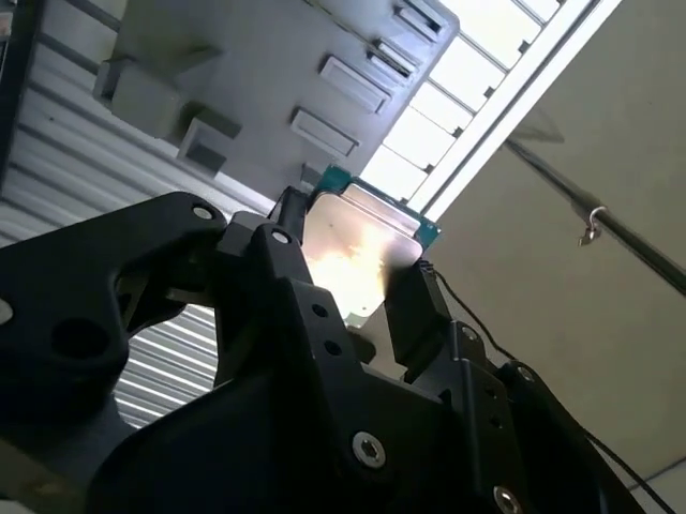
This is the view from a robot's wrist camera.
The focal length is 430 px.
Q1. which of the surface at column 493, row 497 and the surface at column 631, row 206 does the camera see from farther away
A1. the surface at column 631, row 206

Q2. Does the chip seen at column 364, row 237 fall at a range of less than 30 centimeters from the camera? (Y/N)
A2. Y

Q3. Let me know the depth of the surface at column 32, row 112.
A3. 35.1 centimeters

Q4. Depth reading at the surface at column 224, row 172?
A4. 37.9 centimeters

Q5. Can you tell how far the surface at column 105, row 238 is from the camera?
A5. 8.1 centimeters

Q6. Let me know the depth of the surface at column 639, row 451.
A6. 208.7 centimeters

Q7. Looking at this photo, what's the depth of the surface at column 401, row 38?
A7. 32.1 centimeters

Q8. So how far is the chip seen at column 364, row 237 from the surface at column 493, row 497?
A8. 8.9 centimeters

